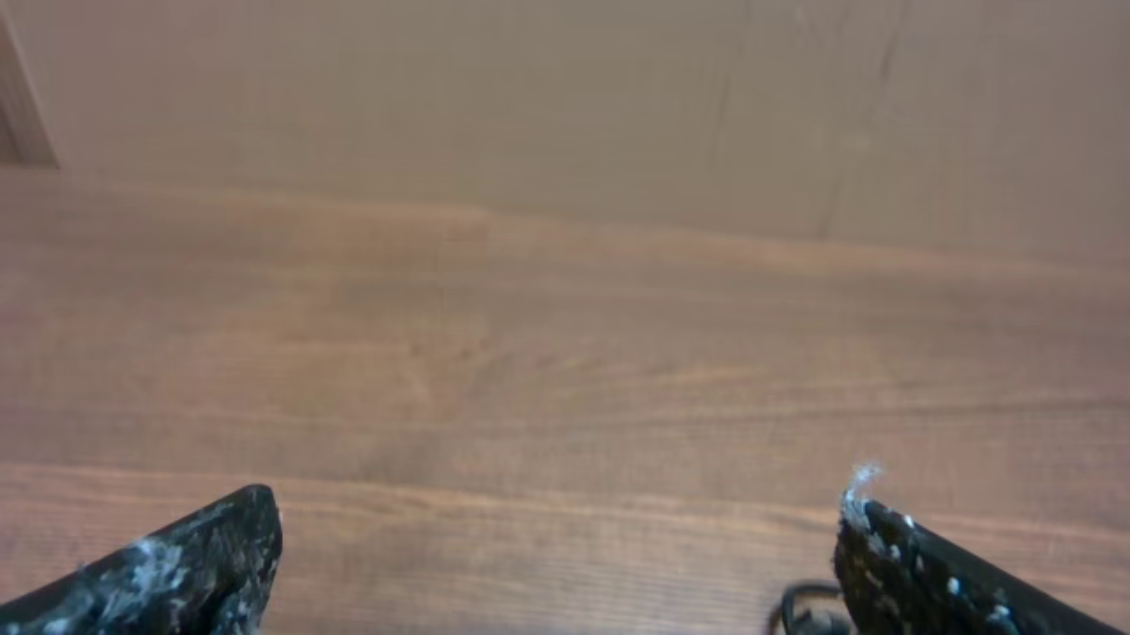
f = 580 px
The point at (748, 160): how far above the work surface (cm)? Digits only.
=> 7.5
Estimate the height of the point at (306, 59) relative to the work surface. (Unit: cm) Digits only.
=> 13.1
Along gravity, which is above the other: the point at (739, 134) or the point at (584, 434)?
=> point at (739, 134)
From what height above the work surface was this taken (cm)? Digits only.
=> 24.5
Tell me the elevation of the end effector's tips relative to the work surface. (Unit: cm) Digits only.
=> 16.5
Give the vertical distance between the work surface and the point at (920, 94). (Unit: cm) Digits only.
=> 15.6
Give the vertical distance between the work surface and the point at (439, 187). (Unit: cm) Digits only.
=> 1.6
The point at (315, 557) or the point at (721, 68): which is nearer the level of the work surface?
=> point at (315, 557)
